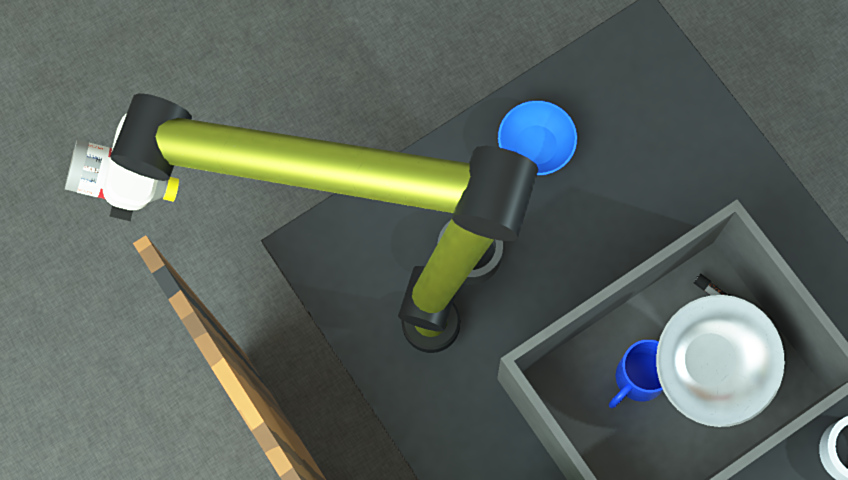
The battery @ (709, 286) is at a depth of 200 cm.
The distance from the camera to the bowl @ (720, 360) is 191 cm.
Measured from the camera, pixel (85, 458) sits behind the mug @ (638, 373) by 61 cm.
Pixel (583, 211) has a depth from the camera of 206 cm.
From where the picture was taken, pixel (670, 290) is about 202 cm away.
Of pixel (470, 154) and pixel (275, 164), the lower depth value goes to pixel (275, 164).
